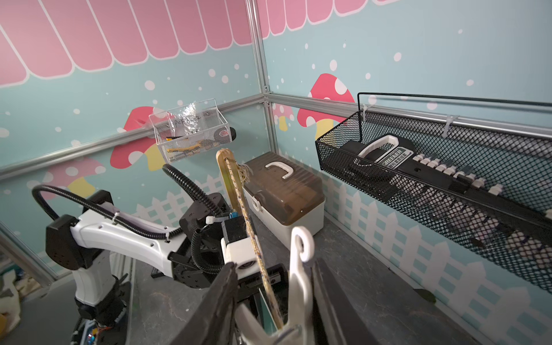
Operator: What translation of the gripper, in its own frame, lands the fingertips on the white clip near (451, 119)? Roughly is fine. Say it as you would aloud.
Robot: thirty-one centimetres to the right / one centimetre up / twenty-eight centimetres forward
